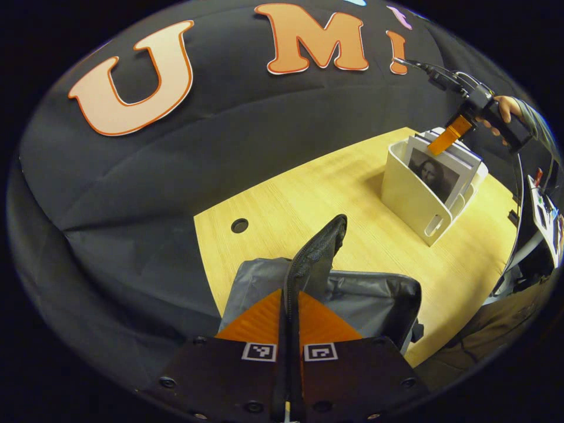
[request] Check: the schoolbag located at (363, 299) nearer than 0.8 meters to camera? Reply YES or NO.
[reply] YES
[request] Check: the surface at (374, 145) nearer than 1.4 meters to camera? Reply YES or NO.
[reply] YES
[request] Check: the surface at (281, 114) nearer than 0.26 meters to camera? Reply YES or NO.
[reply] NO
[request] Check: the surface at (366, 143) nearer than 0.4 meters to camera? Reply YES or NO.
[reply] NO
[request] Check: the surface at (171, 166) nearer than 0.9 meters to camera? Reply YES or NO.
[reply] YES
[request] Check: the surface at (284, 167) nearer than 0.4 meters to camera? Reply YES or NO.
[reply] NO
